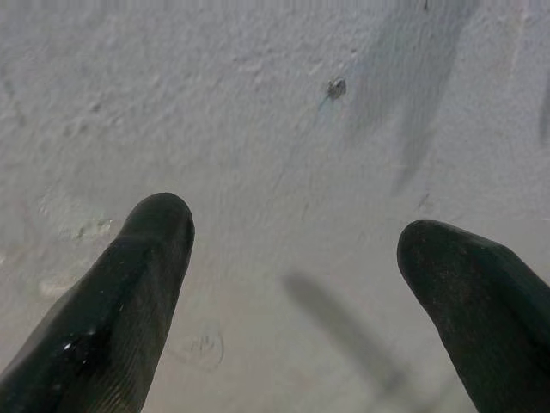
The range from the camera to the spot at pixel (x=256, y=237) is 15.6 cm.
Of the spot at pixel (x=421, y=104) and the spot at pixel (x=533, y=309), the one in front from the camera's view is the spot at pixel (x=533, y=309).
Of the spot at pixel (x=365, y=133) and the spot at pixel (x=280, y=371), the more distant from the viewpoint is the spot at pixel (x=280, y=371).
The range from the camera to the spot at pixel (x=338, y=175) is 15.0 cm.
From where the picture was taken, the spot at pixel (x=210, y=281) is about 16.2 cm away.
